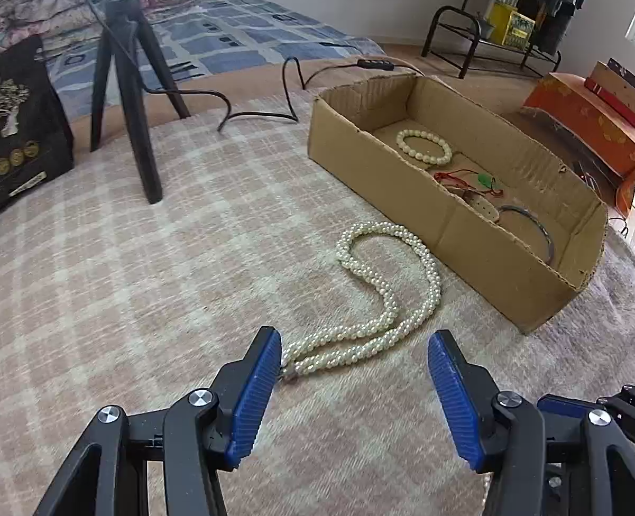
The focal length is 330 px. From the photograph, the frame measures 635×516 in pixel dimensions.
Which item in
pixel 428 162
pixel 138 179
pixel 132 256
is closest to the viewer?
pixel 132 256

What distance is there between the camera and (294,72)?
0.417 metres

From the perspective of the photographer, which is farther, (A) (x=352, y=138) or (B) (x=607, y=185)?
(B) (x=607, y=185)

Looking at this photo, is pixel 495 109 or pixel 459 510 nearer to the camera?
pixel 459 510

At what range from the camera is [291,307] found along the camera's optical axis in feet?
0.657

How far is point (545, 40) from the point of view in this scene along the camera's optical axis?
4.931 feet

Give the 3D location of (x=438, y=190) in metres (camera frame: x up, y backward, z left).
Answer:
(0.044, -0.195, -0.077)

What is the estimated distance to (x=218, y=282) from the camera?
20.5 centimetres

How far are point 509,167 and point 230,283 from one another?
298mm

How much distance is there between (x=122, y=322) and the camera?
0.583 feet

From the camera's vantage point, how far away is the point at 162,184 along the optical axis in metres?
0.254

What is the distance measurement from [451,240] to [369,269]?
0.205 ft

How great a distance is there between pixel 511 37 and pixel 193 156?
7.179 feet

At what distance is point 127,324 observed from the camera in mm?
177

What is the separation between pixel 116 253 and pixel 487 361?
27.0cm

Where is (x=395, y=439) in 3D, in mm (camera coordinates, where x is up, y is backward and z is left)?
(-100, -156, -40)

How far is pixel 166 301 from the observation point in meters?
0.192

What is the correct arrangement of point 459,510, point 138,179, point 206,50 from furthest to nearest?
1. point 206,50
2. point 138,179
3. point 459,510

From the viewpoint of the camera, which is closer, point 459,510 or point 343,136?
point 459,510

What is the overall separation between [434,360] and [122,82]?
27.7cm

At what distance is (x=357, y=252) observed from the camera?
0.232 m

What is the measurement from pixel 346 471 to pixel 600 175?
1762 millimetres

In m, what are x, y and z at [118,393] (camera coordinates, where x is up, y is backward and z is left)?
(-0.078, -0.151, 0.117)
